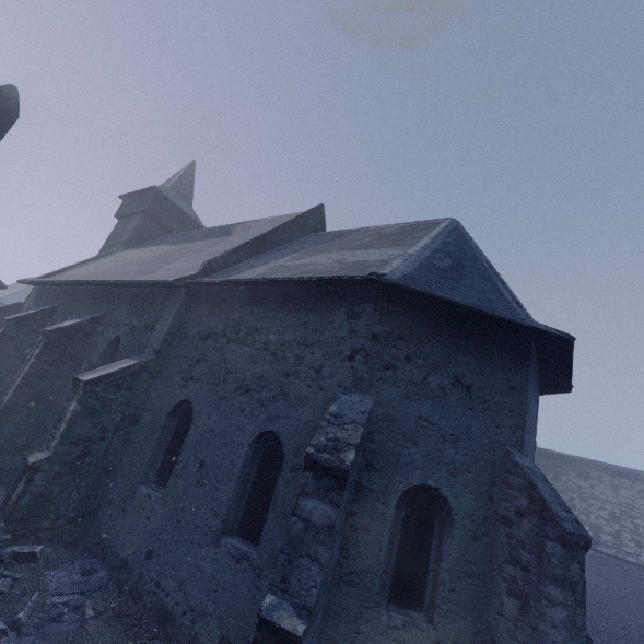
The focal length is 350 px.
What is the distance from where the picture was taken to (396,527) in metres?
5.92

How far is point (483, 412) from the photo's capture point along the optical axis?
21.5 feet

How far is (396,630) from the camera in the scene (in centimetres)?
545

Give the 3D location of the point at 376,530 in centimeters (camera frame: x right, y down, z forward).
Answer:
(89, 339, 580)

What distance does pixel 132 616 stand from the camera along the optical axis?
663cm

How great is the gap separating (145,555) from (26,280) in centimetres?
1551

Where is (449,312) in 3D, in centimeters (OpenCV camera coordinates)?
(257, -21, 700)

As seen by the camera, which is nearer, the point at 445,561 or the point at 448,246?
the point at 445,561

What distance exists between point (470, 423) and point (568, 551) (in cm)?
214

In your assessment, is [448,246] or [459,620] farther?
[448,246]

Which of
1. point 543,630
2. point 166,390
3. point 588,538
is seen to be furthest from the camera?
point 166,390

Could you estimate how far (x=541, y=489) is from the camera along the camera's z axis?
5.76 metres

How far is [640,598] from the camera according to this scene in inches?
839

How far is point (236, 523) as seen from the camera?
6719 mm

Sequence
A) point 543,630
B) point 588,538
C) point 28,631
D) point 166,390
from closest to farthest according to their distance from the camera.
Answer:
point 543,630 < point 588,538 < point 28,631 < point 166,390

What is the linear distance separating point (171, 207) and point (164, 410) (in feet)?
58.4

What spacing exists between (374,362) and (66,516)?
25.9 ft

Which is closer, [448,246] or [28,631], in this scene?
[28,631]

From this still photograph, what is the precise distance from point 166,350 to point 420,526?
7549mm

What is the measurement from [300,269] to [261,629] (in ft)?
22.6

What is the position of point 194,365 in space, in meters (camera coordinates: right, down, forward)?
(-3.28, 1.10, 9.01)

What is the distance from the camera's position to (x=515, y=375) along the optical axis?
683 cm

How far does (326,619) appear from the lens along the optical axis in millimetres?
5388
